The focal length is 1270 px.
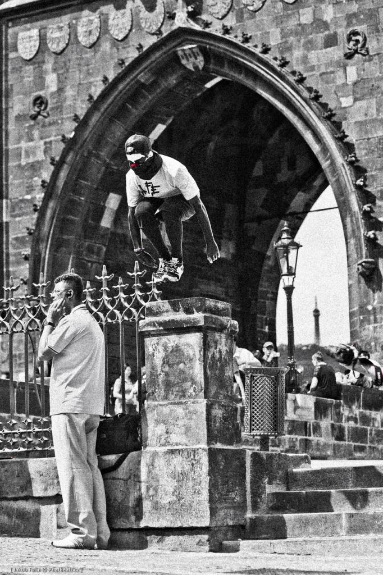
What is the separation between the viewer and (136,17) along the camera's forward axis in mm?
23984

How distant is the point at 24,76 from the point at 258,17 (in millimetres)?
5099

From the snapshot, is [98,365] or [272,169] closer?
[98,365]

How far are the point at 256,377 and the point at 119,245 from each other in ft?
45.7

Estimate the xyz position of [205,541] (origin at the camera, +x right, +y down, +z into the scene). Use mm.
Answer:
(100, 1848, 9227)

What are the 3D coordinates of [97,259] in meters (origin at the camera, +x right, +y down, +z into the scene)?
(-1.81, -0.54, 24.45)

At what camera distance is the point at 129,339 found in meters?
25.4

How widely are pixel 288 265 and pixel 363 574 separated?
11.5m

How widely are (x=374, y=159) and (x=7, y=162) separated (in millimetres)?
7655

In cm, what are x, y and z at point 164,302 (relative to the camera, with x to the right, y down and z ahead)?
(-21, 11, 980)

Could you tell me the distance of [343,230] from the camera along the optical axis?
857 inches

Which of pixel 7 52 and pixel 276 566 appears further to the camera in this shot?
pixel 7 52

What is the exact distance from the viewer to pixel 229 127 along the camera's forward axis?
27.3m

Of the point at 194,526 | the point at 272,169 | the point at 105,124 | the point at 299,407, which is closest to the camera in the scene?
the point at 194,526

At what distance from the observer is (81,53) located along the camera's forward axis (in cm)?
2461

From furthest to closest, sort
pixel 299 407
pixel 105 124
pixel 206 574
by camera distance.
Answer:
pixel 105 124 > pixel 299 407 > pixel 206 574

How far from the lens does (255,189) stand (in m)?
28.7

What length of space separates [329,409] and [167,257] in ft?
24.6

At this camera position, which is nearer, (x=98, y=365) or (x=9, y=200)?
(x=98, y=365)

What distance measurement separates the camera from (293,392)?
18.2m

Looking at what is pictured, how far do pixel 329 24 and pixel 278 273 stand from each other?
7.92 m

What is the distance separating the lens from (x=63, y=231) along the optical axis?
24.1 metres

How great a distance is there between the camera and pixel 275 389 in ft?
37.2
